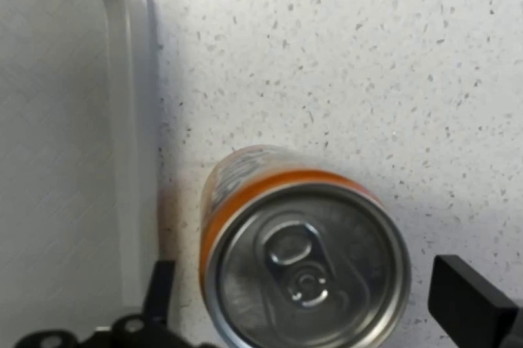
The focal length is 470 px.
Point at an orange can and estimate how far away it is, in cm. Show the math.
Location: (305, 256)
Edges: (200, 256), (409, 263)
Size in the image = √((409 − 200)² + (263 − 256)²) = 209 px
Physical size ≈ 5.5 cm
Distance = focal length × physical size / size in the image = 470 × 5.5 / 209 = 12.4 cm
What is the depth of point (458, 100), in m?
0.214
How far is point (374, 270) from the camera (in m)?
0.123
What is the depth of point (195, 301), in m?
0.233
